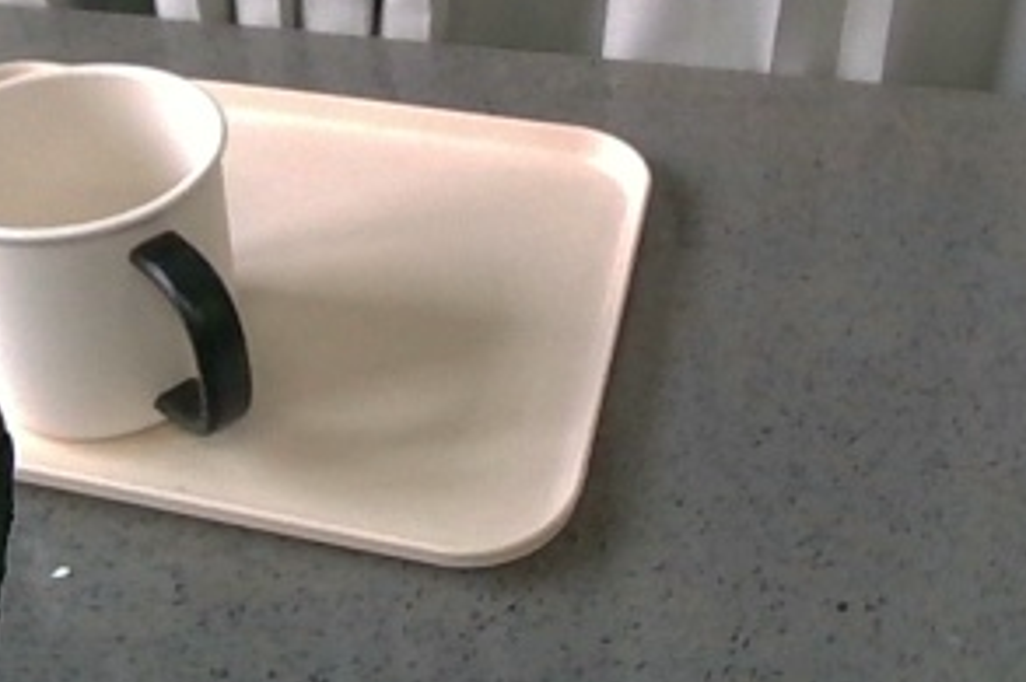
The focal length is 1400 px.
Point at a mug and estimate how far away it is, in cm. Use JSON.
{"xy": [68, 190], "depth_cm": 45.4}
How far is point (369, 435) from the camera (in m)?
0.436
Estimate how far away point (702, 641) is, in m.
0.371
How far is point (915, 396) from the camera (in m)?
0.450
